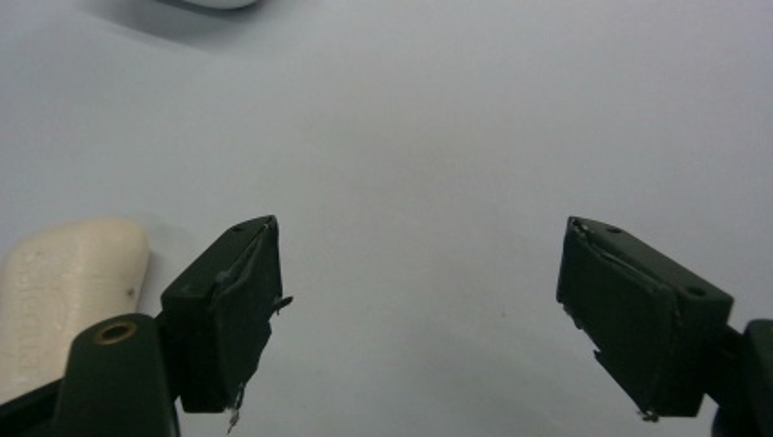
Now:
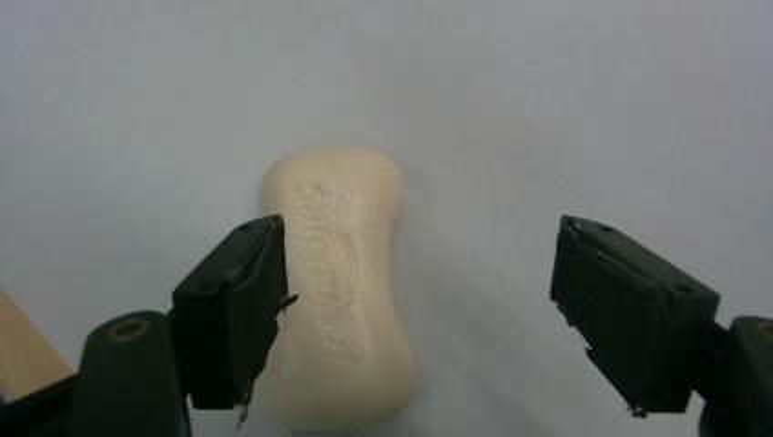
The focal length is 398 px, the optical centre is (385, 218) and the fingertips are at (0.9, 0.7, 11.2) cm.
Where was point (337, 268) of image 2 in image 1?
[45, 320]
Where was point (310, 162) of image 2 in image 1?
[41, 236]
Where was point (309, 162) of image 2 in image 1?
[39, 236]
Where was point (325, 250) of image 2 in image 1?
[36, 306]
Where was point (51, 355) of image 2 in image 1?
out of view
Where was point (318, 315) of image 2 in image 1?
[15, 369]
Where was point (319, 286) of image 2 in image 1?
[24, 341]
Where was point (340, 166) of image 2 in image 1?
[68, 232]
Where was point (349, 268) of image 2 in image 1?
[57, 318]
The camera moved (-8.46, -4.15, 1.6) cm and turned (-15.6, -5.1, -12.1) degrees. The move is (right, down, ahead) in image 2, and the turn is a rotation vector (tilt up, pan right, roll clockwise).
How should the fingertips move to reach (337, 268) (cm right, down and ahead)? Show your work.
Match in image 1: (45, 320)
Lens distortion: small
With the camera's turn undone = (45, 320) rotated by (15.6, 5.1, 12.1) degrees = (103, 143)
Disparity in x = 103 - 337 = -234 px
Pixels from centre = 103 - 385 = -282 px
Depth = (focal length * move right - pixels from centre * move ahead) / disparity = (398 * (-8.46) - (-282) * 1.6) / (-234) = (-3367.08 - (-451.2)) / (-234) = -2915.88 / (-234) = 12.5 cm
Right of the camera = (x - centre x) * depth / focal length = (337 - 385) * 12.5 / 398 = -1.5 cm
Down from the camera = (y - centre y) * depth / focal length = (268 - 218) * 12.5 / 398 = 1.6 cm
Offset = (right, down, depth) - fingertips = (-1.5, 1.6, 12.5) - (0.9, 0.7, 11.2) = (-2.4, 0.9, 1.3) cm
Between the fingers? maybe
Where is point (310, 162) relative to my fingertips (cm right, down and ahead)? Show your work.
Match in image 1: (41, 236)
Lens distortion: small
With the camera's turn undone = (41, 236) rotated by (15.6, 5.1, 12.1) degrees = (99, 61)
Disparity in x = 99 - 310 = -211 px
Pixels from centre = 99 - 385 = -286 px
Depth = (focal length * move right - pixels from centre * move ahead) / disparity = (398 * (-8.46) - (-286) * 1.6) / (-211) = (-3367.08 - (-457.6)) / (-211) = -2909.48 / (-211) = 13.8 cm
Right of the camera = (x - centre x) * depth / focal length = (310 - 385) * 13.8 / 398 = -2.6 cm
Down from the camera = (y - centre y) * depth / focal length = (162 - 218) * 13.8 / 398 = -1.9 cm
Offset = (right, down, depth) - fingertips = (-2.6, -1.9, 13.8) - (0.9, 0.7, 11.2) = (-3.5, -2.6, 2.6) cm
Between the fingers? no
